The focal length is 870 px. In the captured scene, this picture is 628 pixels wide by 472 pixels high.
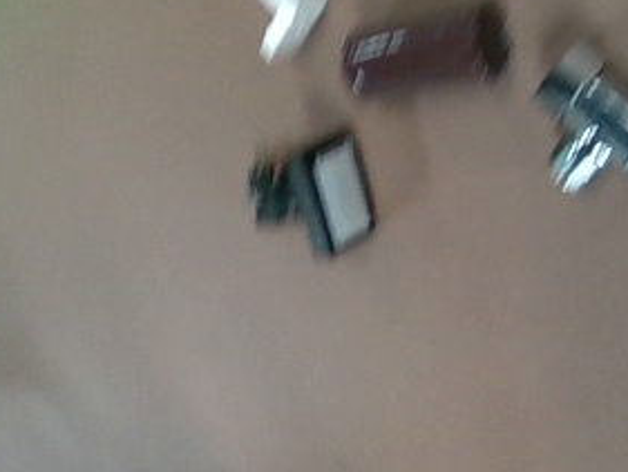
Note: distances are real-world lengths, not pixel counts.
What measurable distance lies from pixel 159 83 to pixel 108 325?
18.5 cm

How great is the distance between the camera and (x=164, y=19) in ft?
1.435

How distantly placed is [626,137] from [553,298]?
3.50 inches

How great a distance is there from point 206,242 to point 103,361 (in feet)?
0.511

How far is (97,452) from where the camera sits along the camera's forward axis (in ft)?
2.110

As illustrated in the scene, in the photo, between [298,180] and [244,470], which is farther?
[244,470]

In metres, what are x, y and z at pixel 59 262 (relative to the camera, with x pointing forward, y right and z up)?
(0.570, -0.166, -0.019)

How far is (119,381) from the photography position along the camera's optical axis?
58.8 cm

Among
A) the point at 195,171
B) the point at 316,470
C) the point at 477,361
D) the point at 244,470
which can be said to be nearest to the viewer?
the point at 477,361

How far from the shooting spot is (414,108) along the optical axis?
0.379 meters

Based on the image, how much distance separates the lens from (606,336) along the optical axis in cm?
36.9

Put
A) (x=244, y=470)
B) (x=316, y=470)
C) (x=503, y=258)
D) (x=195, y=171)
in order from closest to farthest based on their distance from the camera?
(x=503, y=258) → (x=195, y=171) → (x=316, y=470) → (x=244, y=470)

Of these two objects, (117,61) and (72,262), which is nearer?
(117,61)

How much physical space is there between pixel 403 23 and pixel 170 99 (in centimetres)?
14.3

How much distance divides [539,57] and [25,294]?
40.7cm

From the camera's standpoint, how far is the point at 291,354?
482mm

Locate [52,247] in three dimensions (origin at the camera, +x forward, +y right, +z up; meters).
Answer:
(0.567, -0.169, -0.008)

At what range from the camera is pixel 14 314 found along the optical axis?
62.4cm

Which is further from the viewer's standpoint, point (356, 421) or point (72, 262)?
point (72, 262)

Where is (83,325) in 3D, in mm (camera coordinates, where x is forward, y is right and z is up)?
(583, -155, -61)

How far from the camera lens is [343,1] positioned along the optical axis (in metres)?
0.379

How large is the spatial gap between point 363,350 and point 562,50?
0.614 ft

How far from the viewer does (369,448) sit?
0.478m
